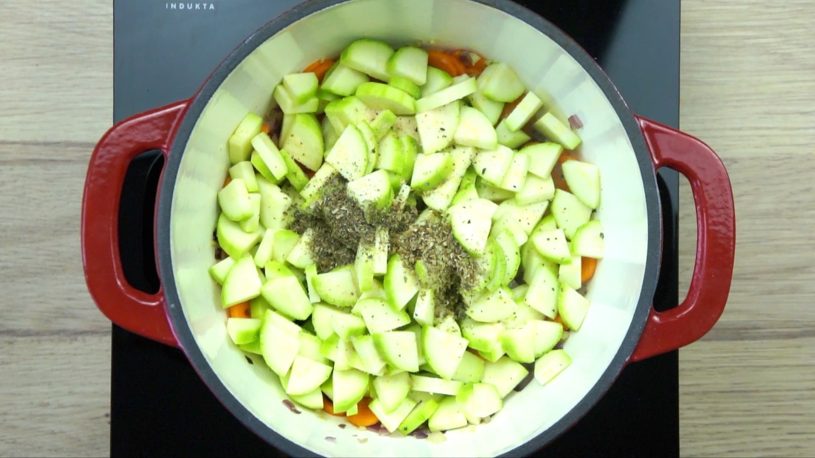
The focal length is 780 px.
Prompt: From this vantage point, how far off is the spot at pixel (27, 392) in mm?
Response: The camera depth at the spot at pixel (27, 392) is 448 millimeters.

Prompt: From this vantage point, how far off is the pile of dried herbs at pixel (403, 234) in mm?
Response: The camera depth at the pile of dried herbs at pixel (403, 234) is 392 millimeters.

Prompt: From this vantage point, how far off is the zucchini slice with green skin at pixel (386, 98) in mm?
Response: The camera depth at the zucchini slice with green skin at pixel (386, 98) is 394 millimeters.

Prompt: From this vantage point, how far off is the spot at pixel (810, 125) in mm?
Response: The camera depth at the spot at pixel (810, 125) is 451 millimeters.

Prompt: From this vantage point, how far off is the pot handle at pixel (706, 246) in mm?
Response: The camera depth at the pot handle at pixel (706, 246) is 360 millimeters.

